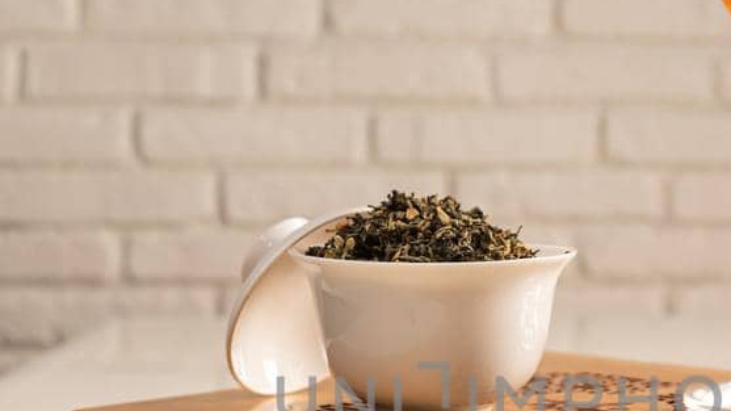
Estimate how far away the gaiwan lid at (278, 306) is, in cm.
81.8
